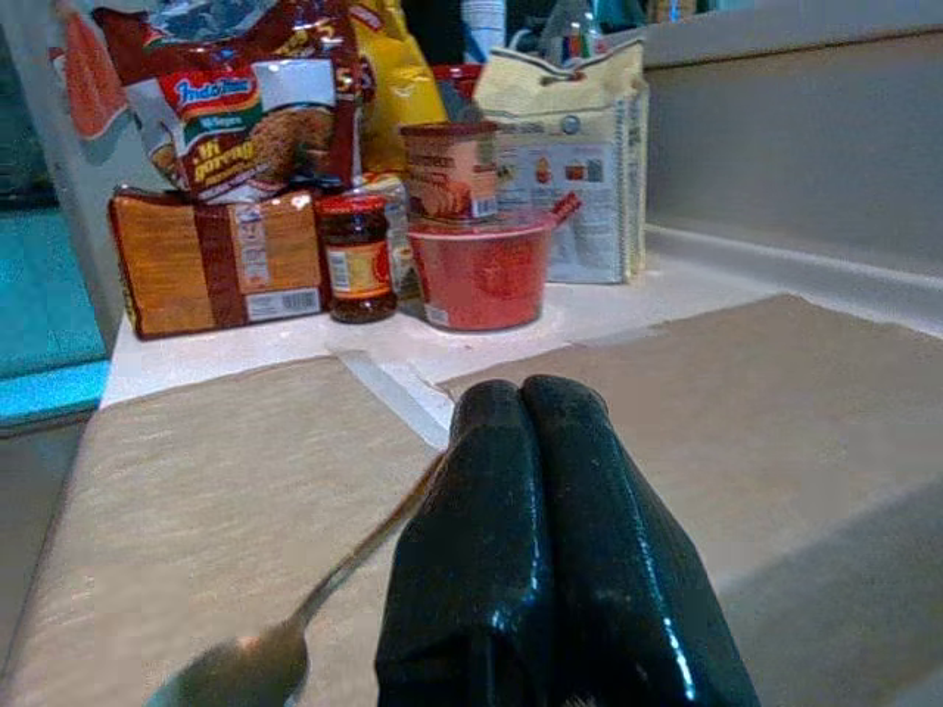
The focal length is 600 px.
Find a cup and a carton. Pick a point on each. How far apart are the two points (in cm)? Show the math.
Cup: pixel (479, 277), depth ≈ 46.1 cm
Carton: pixel (214, 265), depth ≈ 50.1 cm
Gap in the image plane ≈ 22.3 cm
Depth gap = 50.1 − 46.1 = 4.0 cm
Straight-line distance = √(gap in the image plane² + depth gap²) = √(22.3² + 4.0²) = 22.7 cm
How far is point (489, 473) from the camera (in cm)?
6.8
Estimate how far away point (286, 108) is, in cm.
48.1
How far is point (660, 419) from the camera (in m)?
0.335
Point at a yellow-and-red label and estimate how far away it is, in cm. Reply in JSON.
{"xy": [355, 258], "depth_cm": 50.3}
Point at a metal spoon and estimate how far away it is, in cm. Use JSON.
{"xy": [296, 620], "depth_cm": 21.4}
